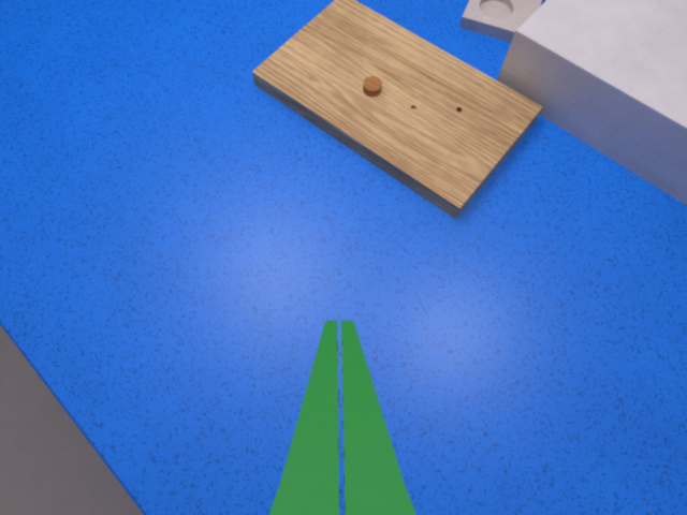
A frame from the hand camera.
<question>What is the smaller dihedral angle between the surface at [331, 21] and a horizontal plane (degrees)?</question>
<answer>0 degrees</answer>
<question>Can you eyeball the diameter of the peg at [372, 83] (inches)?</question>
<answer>0.6 inches</answer>
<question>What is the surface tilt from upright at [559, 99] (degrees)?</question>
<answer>0 degrees</answer>
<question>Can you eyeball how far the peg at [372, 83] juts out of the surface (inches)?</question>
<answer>0.3 inches</answer>
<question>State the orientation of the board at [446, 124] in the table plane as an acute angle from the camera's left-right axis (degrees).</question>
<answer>39 degrees</answer>
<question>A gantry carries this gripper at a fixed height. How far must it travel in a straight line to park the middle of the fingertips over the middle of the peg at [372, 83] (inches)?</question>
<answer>9.8 inches</answer>
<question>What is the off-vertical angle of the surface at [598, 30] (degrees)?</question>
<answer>90 degrees</answer>
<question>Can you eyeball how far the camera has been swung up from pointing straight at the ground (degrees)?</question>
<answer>24 degrees</answer>
